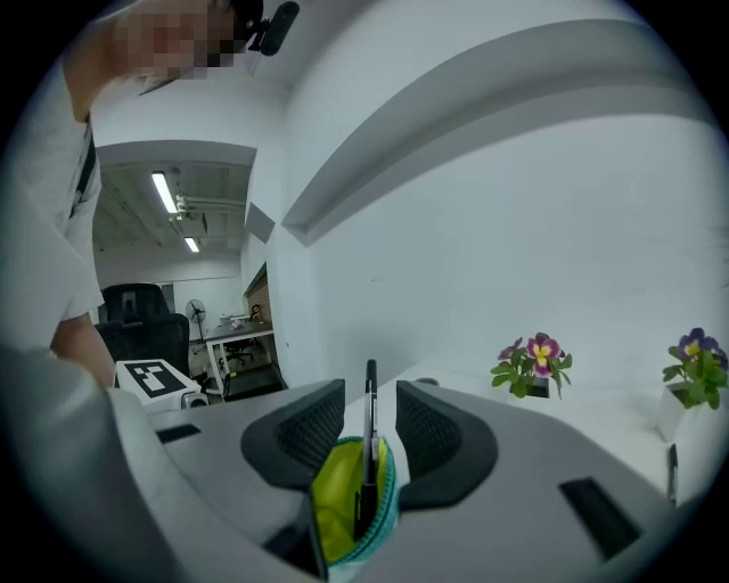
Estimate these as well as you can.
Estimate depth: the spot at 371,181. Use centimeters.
57.9 cm

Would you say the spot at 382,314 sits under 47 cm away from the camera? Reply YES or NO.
NO

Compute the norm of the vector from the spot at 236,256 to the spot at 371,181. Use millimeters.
5163 mm

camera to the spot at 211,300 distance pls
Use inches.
145.9 in

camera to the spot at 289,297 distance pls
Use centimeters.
97.2 cm

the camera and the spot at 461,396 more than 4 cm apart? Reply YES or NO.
YES

